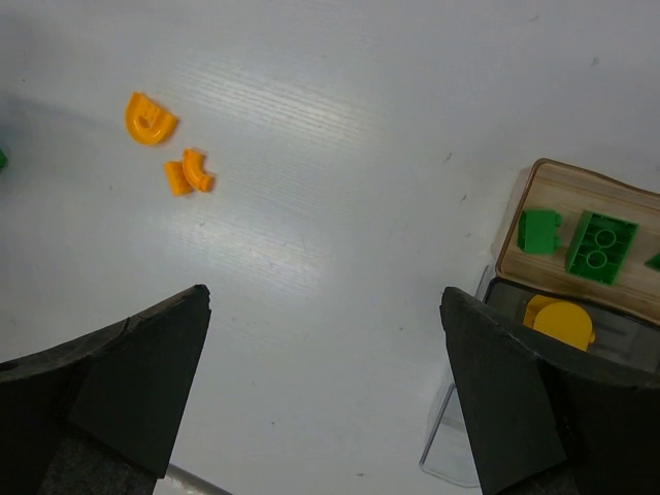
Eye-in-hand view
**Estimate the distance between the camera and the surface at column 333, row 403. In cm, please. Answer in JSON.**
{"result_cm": 38.7}

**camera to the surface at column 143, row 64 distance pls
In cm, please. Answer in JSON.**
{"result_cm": 37.8}

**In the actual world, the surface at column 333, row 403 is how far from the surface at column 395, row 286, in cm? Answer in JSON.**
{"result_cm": 13.3}

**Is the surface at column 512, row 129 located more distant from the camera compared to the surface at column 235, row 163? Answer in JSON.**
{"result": false}

